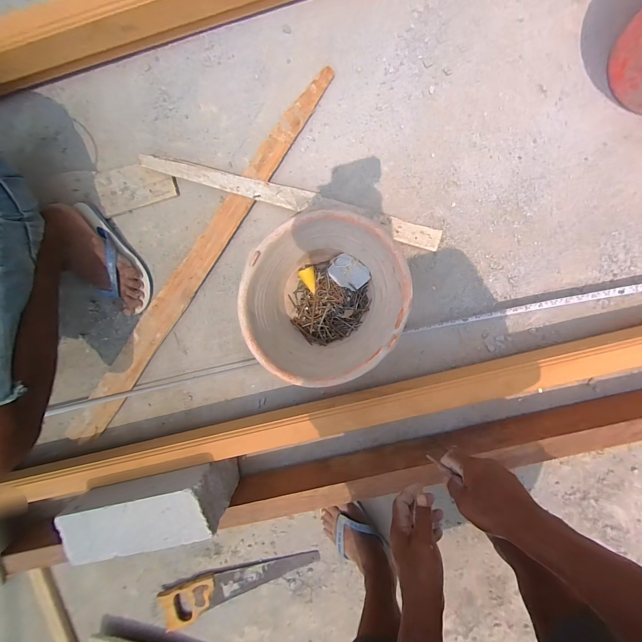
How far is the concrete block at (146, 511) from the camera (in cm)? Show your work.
Edges: (54, 525), (237, 484)
True size ≈ 37.6 cm
Size in pixels = sqrt((237 - 54)^2 + (525 - 484)^2) = 188 px
Focal length ≈ 320 px
Depth = focal length * true size / size in pixels = 320 * 37.6 / 188 = 64.0 cm
